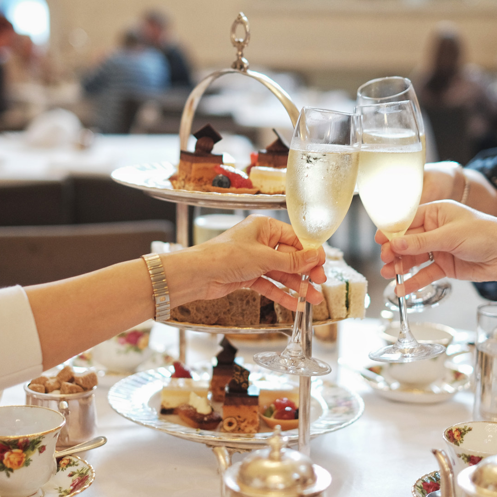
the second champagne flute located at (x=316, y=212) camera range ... 92.1 cm.
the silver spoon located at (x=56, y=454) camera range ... 97.9 cm.
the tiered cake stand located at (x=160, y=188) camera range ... 103.2 cm.
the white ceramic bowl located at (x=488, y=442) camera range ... 92.1 cm.
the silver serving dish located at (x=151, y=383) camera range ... 116.3 cm.
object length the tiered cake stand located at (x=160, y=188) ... 44.1 cm.
